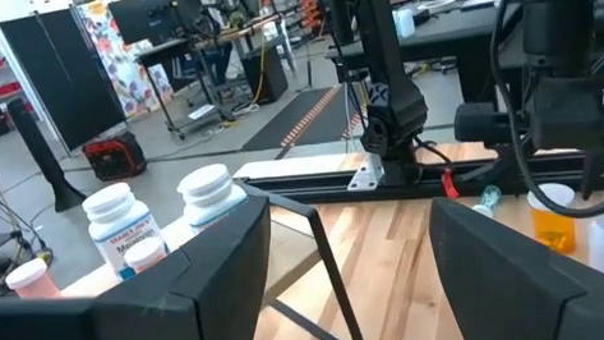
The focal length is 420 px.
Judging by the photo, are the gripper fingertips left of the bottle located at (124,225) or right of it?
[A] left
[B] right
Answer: B
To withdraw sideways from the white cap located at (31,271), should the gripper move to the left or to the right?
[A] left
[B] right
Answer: B
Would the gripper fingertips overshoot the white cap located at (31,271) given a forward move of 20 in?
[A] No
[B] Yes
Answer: B
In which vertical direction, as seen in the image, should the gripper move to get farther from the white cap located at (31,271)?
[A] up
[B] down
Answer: A
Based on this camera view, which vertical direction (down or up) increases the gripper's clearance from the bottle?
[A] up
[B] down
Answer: A
